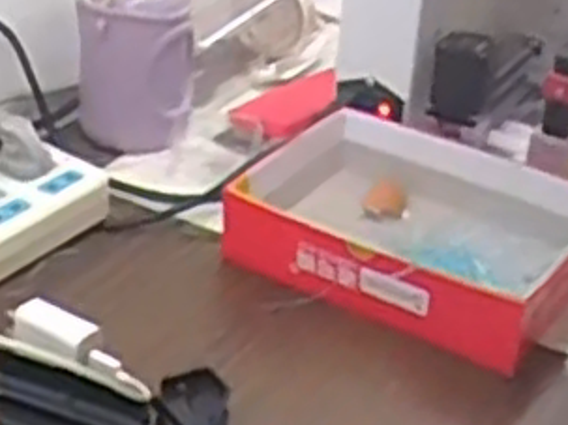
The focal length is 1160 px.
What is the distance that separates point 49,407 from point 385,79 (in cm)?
39.7

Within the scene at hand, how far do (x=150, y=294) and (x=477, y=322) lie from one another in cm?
21.1

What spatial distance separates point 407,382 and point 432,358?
1.19 inches

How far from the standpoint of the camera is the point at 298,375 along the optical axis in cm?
68.8

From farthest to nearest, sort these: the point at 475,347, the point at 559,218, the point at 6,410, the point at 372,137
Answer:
the point at 372,137
the point at 559,218
the point at 475,347
the point at 6,410

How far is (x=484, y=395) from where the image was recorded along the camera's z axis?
2.297 ft

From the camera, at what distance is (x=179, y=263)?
80.1cm

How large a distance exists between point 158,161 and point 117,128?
4.1cm

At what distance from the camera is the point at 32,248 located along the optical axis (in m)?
0.750

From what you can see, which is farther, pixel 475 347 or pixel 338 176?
pixel 338 176

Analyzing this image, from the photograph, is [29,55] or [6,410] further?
[29,55]

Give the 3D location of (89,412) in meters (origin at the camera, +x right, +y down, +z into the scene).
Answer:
(-0.105, 0.107, 0.628)

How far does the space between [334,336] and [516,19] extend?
451 millimetres

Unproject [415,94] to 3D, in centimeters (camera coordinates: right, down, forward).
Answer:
(10.1, -9.2, 90.0)

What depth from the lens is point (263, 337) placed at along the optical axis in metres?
0.708

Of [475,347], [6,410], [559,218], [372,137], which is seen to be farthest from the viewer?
[372,137]

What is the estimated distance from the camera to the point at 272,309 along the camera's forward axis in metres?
0.738

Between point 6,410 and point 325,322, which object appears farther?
point 325,322

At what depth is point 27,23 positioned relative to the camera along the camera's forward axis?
88.2cm

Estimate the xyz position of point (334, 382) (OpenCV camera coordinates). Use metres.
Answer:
(0.029, 0.099, 0.689)

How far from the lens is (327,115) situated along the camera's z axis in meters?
0.900

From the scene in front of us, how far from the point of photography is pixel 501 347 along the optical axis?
70.2 cm

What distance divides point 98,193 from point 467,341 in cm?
27.2
